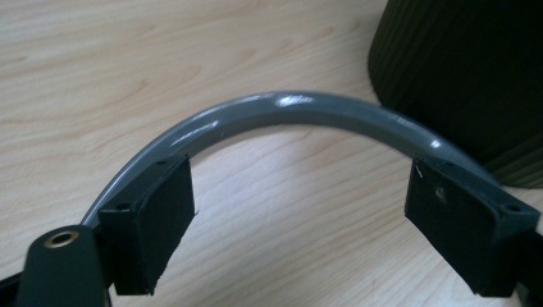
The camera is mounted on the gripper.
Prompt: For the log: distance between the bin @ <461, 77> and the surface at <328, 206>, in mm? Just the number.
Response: 105

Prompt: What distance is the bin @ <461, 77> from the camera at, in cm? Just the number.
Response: 15.4

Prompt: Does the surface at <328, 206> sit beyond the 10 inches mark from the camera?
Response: no

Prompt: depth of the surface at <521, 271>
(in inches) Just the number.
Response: 2.5

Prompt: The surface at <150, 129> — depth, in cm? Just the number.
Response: 19.0

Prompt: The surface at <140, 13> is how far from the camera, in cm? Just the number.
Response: 25.2

